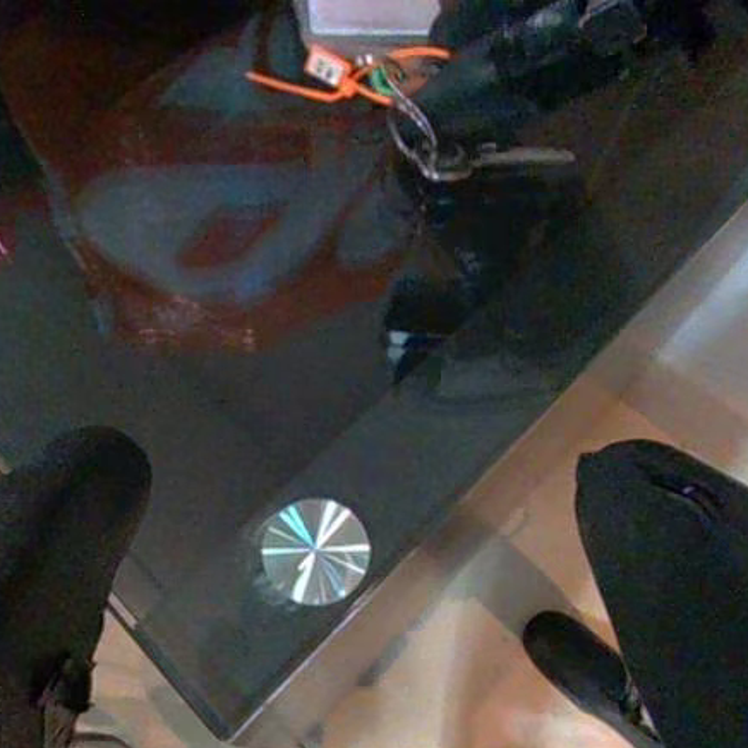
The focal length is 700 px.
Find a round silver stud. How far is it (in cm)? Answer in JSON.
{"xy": [314, 553], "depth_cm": 19.3}
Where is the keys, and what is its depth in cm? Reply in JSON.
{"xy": [438, 146], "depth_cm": 24.7}
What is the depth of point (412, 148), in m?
0.25
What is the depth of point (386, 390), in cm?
21.2
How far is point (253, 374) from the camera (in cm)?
21.6
